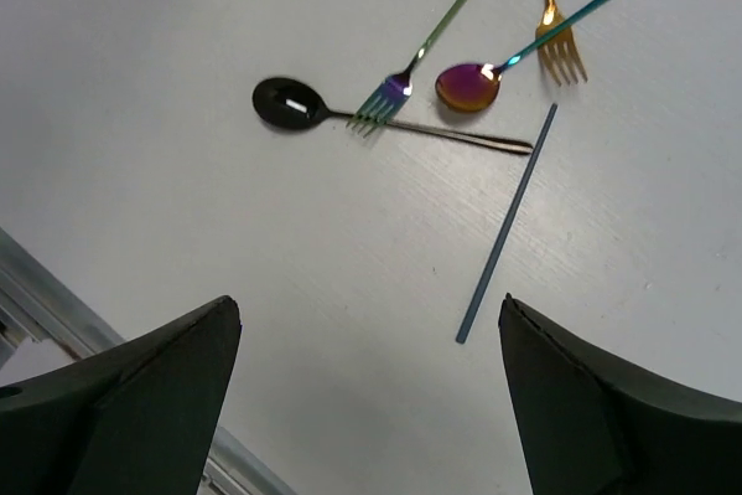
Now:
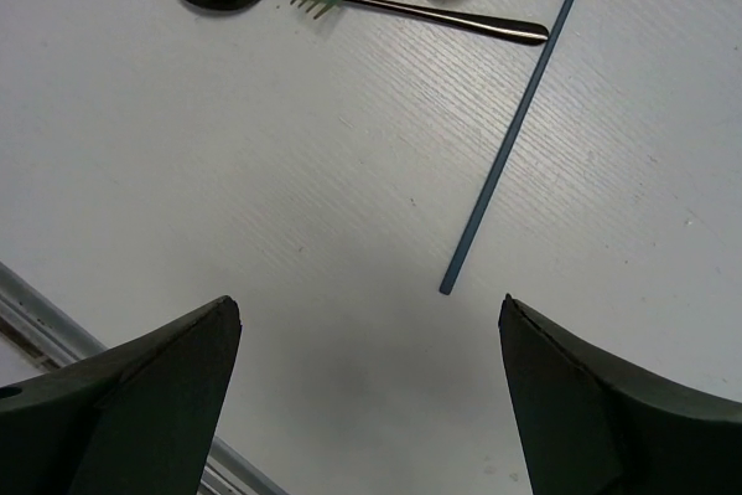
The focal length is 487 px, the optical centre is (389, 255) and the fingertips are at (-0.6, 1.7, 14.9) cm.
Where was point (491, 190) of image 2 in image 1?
[495, 262]
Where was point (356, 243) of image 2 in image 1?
[389, 303]
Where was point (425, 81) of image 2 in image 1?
[443, 181]
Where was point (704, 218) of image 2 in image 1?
[658, 282]
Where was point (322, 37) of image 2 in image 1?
[367, 149]
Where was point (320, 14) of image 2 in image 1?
[367, 134]
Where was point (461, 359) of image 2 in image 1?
[474, 398]
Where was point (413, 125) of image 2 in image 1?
[434, 213]
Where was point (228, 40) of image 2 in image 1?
[296, 150]
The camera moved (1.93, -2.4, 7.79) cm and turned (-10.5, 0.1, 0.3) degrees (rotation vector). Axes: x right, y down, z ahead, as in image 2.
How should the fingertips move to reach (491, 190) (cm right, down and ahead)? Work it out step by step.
In image 1: (495, 262)
Lens distortion: small
Corrected for the turn = (495, 262) rotated by (10.5, -0.1, -0.3) degrees = (495, 171)
Shift in y = 171 − 190 = -19 px
Pixels from centre = 171 − 255 = -84 px
Depth = (focal length × move down − pixels from centre × move ahead) / shift = (487 × (-2.4) − (-84) × 7.79) / (-19) = (-1168.8 − (-654.36)) / (-19) = -514.44 / (-19) = 27.1 cm
Right of the camera = (x − centre x) × depth / focal length = (491 − 389) × 27.1 / 487 = 5.7 cm
Down from the camera = (y − centre y) × depth / focal length = (190 − 255) × 27.1 / 487 = -3.6 cm
Offset = (right, down, depth) − fingertips = (5.7, -3.6, 27.1) − (-0.6, 1.7, 14.9) = (6.3, -5.3, 12.2) cm
Between the fingers? no
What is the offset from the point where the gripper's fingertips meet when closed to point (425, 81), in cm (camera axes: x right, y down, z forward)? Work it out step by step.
In image 1: (443, 181)
Lens distortion: small
Corrected for the turn = (443, 181) rotated by (10.5, -0.1, -0.3) degrees = (444, 86)
Shift in x = 444 − 425 = 19 px
Pixels from centre = 444 − 389 = 55 px
Depth = (focal length × move right − pixels from centre × move ahead) / shift = (487 × 1.93 − 55 × 7.79) / 19 = (939.91 − 428.45) / 19 = 511.46 / 19 = 26.9 cm
Right of the camera = (x − centre x) × depth / focal length = (425 − 389) × 26.9 / 487 = 2.0 cm
Down from the camera = (y − centre y) × depth / focal length = (81 − 255) × 26.9 / 487 = -9.6 cm
Offset = (right, down, depth) − fingertips = (2.0, -9.6, 26.9) − (-0.6, 1.7, 14.9) = (2.6, -11.3, 12.0) cm
Between the fingers? no
